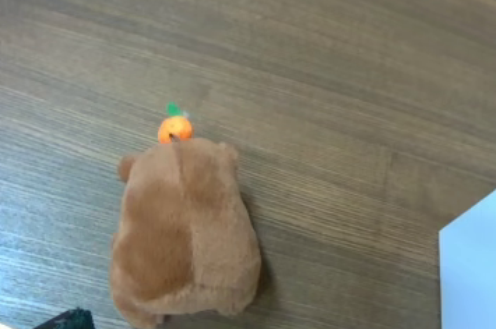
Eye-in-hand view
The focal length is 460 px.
A gripper closing on the brown plush toy needs an opening of about 0.069 m.
The range from the camera to the brown plush toy is 0.221 m.
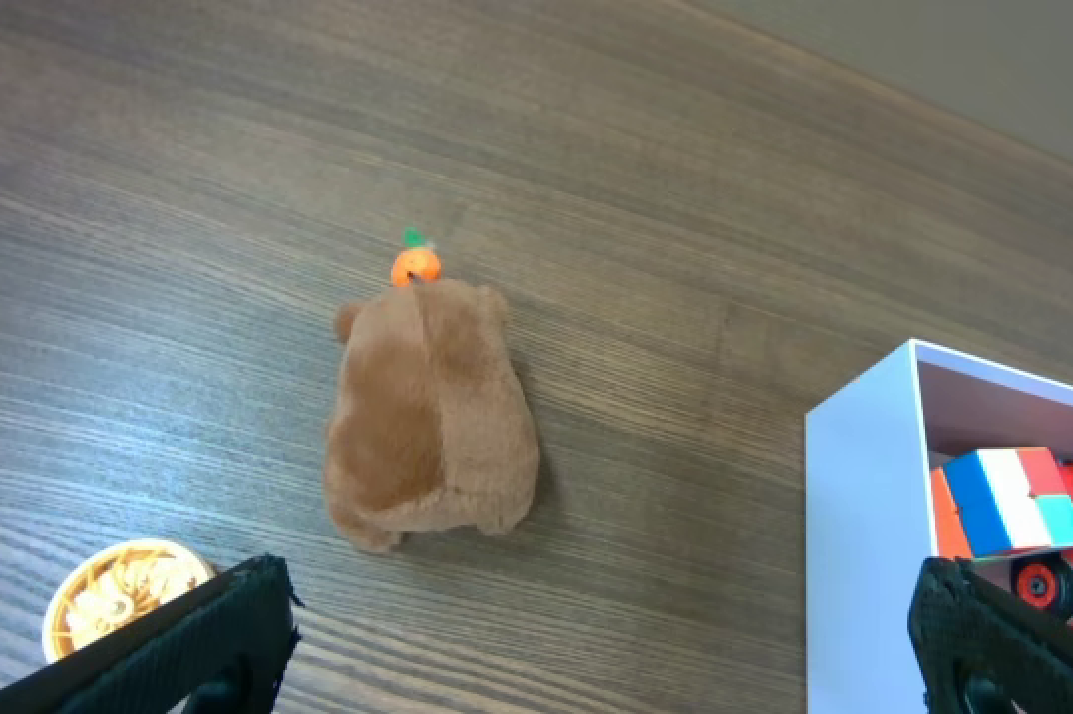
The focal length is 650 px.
The range from the camera to the brown plush toy is 0.218 m.
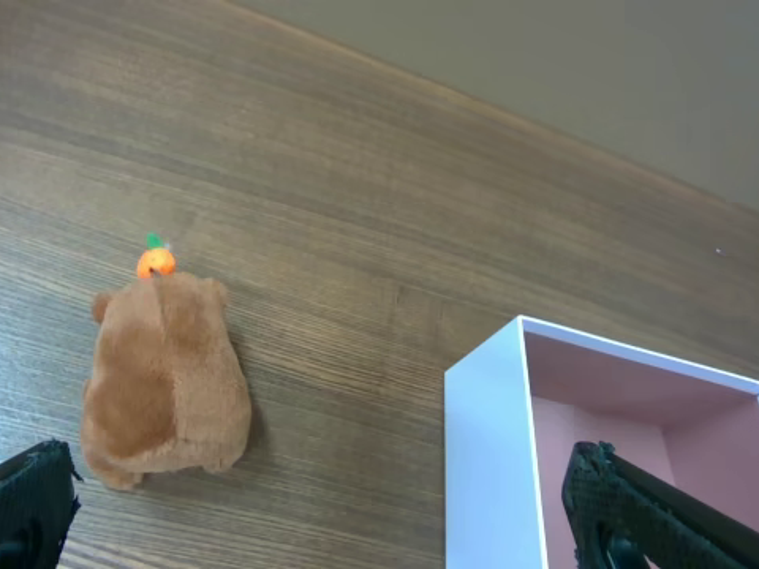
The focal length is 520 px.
The range from the camera to the brown plush toy is 0.221 m.
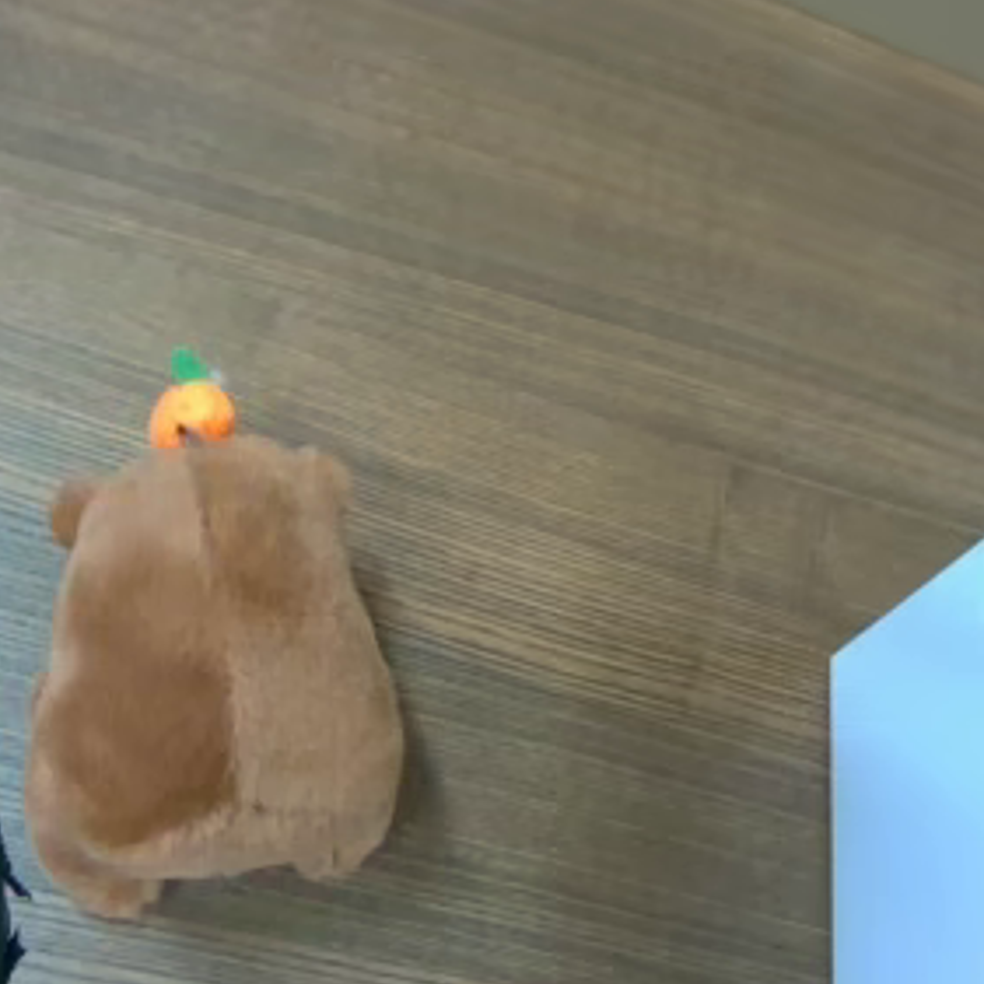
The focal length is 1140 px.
The range from the camera to the brown plush toy is 0.221 m.
